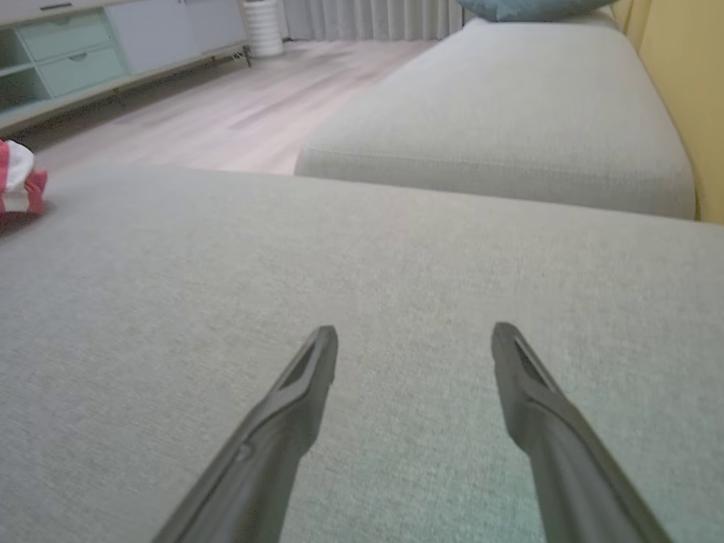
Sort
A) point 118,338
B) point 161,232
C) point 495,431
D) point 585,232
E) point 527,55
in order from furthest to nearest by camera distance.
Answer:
point 527,55, point 161,232, point 585,232, point 118,338, point 495,431

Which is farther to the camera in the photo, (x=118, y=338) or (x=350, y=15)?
(x=350, y=15)

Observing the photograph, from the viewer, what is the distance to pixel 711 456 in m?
0.12

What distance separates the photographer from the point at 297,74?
8.801 feet

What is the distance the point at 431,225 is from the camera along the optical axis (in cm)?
29.4

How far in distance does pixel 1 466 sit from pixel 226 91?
2.61 metres

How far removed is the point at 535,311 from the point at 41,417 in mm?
259

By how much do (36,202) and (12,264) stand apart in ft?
0.28

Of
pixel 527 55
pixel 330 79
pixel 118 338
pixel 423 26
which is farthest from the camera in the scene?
pixel 423 26

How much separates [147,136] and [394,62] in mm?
1667

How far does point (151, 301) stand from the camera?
10.10 inches

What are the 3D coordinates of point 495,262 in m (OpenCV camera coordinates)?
(0.086, -0.006, 0.242)

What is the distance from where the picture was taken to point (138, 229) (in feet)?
1.13

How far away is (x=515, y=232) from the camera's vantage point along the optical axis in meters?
0.27

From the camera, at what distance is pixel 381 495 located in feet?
0.46

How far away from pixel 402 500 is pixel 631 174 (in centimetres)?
46.5

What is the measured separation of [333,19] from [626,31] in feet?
9.89

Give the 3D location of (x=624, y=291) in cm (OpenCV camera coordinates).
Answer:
(15.1, 1.1, 20.4)

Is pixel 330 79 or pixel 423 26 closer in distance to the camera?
pixel 330 79

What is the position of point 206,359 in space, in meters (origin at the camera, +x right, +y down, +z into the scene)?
(-0.081, 0.046, 0.208)

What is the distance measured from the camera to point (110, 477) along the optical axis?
0.545ft

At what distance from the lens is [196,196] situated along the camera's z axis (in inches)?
15.46

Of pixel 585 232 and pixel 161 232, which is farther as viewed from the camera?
pixel 161 232
